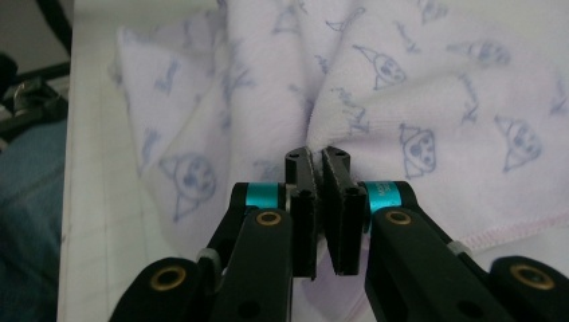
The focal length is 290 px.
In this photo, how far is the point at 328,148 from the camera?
112mm

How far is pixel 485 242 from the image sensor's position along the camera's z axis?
124 millimetres

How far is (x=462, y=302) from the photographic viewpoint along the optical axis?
0.05 metres

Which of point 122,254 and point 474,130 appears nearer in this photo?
point 474,130

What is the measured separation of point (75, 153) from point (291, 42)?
18.1cm

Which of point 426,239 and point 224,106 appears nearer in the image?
point 426,239

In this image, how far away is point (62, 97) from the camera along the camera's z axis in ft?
3.50

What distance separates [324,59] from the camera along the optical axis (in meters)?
0.15

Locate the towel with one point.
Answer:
(418,87)

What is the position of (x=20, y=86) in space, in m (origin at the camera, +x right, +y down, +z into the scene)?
(-0.918, -0.259, 1.010)

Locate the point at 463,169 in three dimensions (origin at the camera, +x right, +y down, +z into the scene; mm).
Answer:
(78, 4, 126)

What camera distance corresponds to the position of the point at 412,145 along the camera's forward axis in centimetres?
12.5

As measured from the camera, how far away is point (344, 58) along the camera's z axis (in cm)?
13.9

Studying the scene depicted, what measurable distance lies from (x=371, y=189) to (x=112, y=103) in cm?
23.5

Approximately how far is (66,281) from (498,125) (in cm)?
24.2

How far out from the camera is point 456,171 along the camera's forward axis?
12.5 centimetres

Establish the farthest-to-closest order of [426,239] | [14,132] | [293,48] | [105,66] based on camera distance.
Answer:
1. [14,132]
2. [105,66]
3. [293,48]
4. [426,239]

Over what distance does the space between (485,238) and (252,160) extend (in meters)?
0.10
